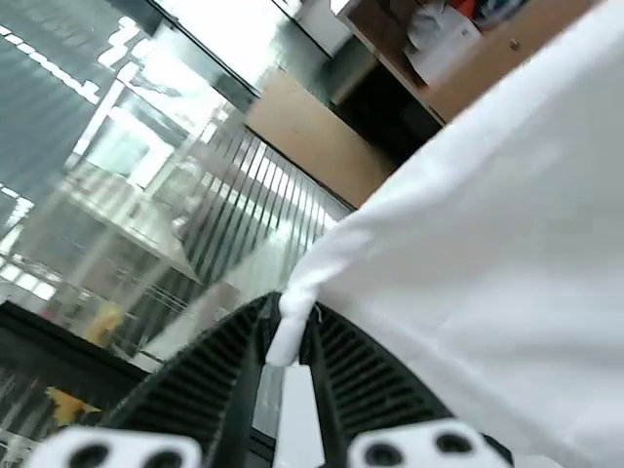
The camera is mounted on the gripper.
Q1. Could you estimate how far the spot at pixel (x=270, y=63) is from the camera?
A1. The spot at pixel (x=270, y=63) sits about 226.8 cm away.

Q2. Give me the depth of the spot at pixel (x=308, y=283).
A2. Around 13.1 cm.

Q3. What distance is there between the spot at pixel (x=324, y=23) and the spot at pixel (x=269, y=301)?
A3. ~254.2 cm

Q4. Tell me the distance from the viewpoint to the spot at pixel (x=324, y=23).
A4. Approximately 238.7 cm.

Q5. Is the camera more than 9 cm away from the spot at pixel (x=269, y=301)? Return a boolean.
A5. True

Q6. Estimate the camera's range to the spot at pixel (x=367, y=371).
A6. I'd estimate 9.4 cm.

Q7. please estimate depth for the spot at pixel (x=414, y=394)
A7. About 8.8 cm from the camera.

